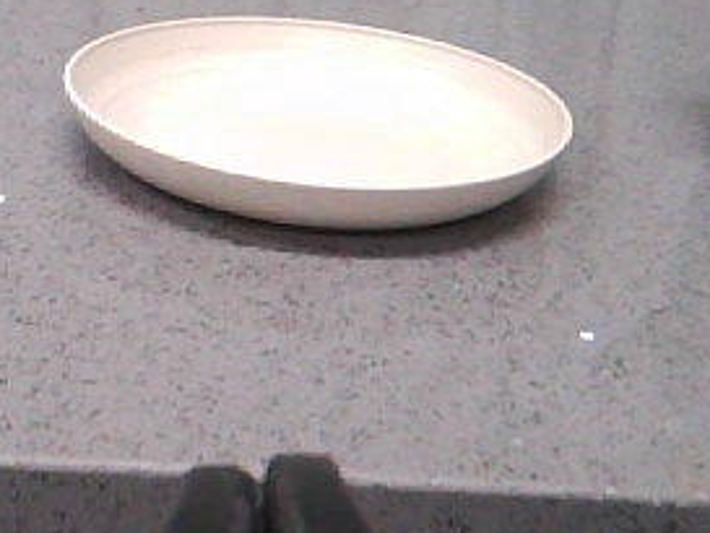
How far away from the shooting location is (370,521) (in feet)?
1.07

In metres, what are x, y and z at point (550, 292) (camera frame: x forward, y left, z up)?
(0.430, -0.064, -0.009)

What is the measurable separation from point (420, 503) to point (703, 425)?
90mm

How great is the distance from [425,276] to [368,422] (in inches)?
3.71

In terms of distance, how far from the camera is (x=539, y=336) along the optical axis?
0.40m

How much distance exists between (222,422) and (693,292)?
185 mm

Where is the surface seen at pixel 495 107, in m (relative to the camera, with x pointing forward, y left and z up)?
(0.543, -0.059, 0.067)

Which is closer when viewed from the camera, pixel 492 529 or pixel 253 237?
pixel 492 529

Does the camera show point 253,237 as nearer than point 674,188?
Yes

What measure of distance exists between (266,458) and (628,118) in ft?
1.11

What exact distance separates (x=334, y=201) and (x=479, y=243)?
0.06 meters

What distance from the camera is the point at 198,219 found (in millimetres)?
447

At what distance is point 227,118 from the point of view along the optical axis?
52.3cm

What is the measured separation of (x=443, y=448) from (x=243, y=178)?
0.12 metres

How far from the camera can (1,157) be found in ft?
1.57

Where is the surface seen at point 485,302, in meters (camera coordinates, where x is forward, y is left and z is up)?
(0.416, -0.041, -0.012)

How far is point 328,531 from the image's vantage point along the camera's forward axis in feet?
0.33

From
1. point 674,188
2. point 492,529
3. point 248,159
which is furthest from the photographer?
point 674,188

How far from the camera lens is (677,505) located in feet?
1.09

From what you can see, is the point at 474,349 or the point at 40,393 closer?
the point at 40,393

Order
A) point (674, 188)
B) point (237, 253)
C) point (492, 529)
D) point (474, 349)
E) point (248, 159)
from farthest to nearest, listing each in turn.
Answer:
point (674, 188), point (248, 159), point (237, 253), point (474, 349), point (492, 529)

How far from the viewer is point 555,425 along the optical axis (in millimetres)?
355

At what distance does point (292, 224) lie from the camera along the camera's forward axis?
438mm
